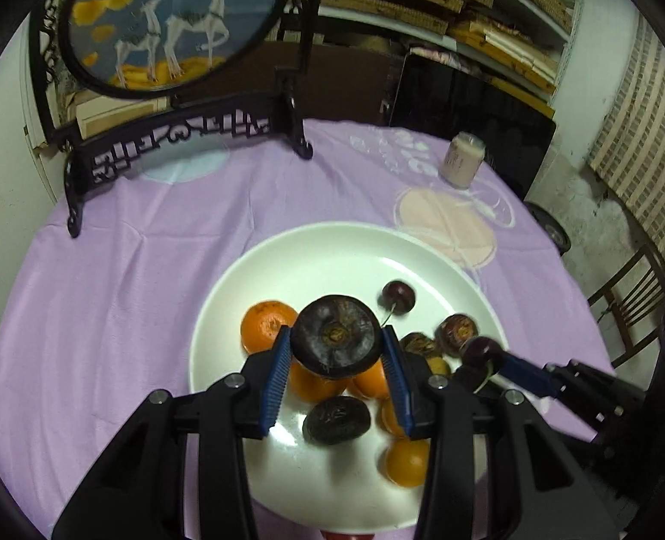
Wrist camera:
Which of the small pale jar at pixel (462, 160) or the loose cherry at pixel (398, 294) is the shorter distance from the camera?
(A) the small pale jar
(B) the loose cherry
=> B
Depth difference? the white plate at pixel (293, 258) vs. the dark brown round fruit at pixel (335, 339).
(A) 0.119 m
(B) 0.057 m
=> A
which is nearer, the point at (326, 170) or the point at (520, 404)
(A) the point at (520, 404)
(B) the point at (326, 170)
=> A
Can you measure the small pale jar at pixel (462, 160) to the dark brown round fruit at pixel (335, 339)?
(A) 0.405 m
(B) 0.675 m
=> A
